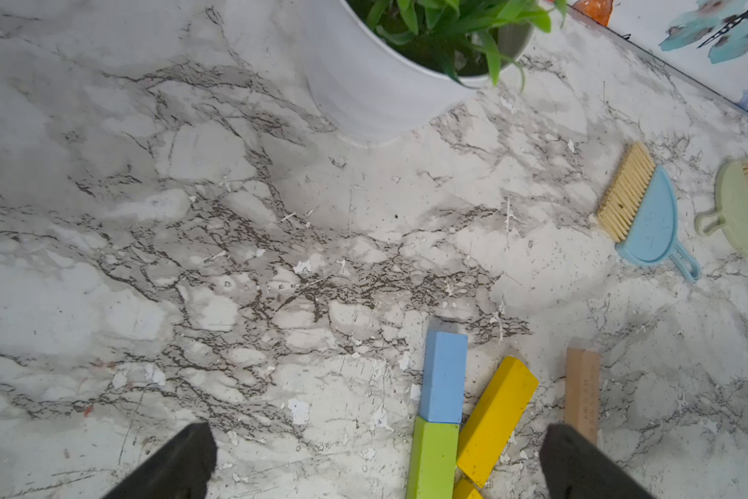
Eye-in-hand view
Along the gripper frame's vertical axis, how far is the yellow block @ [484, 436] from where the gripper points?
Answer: 0.151 meters down
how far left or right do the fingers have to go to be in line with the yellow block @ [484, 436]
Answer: 0.083 meters right
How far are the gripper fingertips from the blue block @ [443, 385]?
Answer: 0.172 meters
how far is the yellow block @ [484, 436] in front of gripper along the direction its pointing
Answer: 0.108 meters
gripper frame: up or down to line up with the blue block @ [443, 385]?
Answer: down
